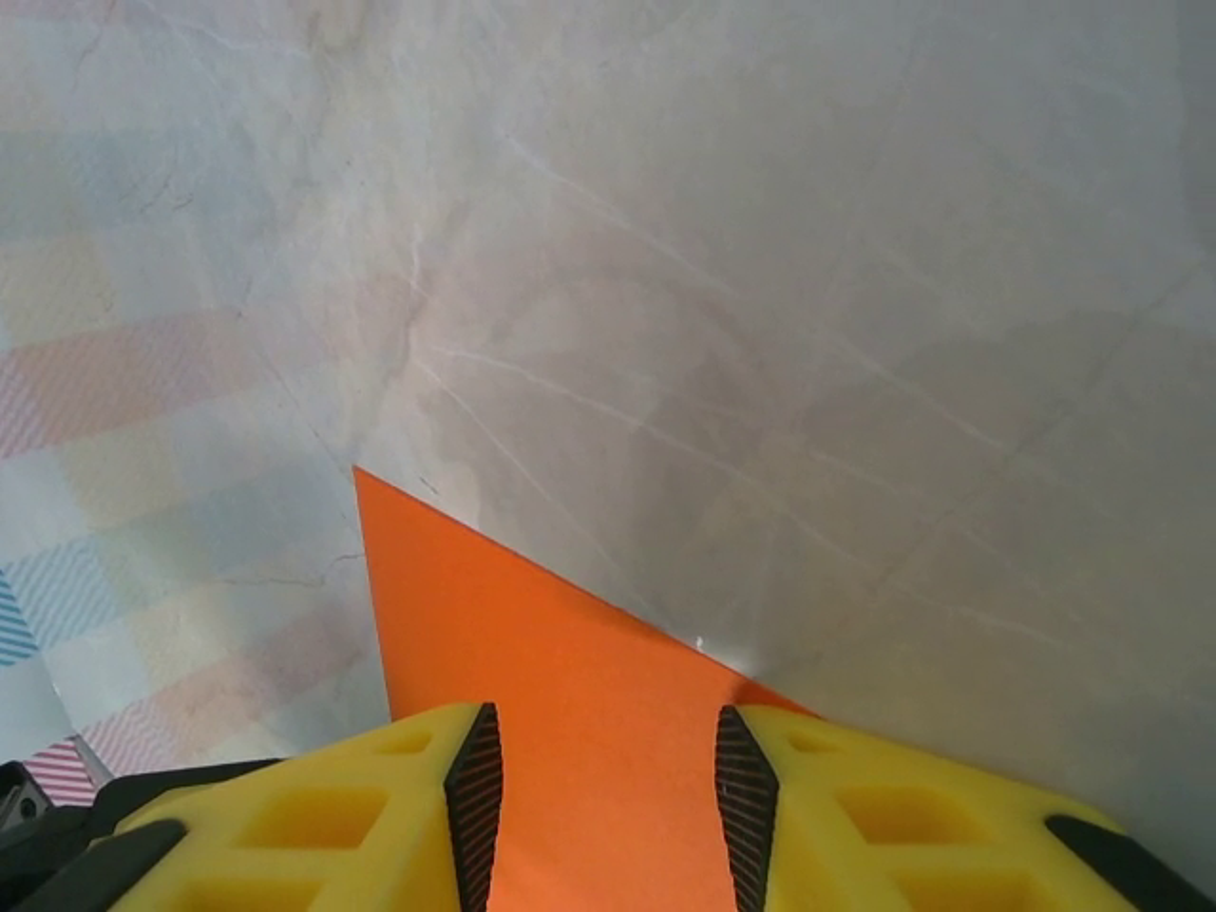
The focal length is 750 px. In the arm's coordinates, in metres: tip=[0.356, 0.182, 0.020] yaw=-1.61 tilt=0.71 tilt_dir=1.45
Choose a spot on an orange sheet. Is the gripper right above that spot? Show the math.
Orange sheet: at (610, 707)
Going straight down, the gripper lands at: (663, 694)
Error right in the image ≈ -0.009 m
Error up in the image ≈ -0.008 m
Image right, in the arm's axes = (cos(yaw), sin(yaw)) = (cos(-1.61), sin(-1.61)) = (-0.039, -0.999)
Image up, in the arm's axes = (-sin(yaw), cos(yaw)) = (0.999, -0.039)
Move = error right × image right + error up × image up = -0.009 × (-0.039, -0.999) + (-0.008) × (0.999, -0.039) = (-0.008, 0.009) m
New position = tip + move = (0.356, 0.182) + (-0.008, 0.009) = (0.348, 0.191) m
Length of the move = √((-0.008)² + 0.009²) = 0.012 m
Lined up (within 0.02 m)? 0.012 < 0.02, so yes
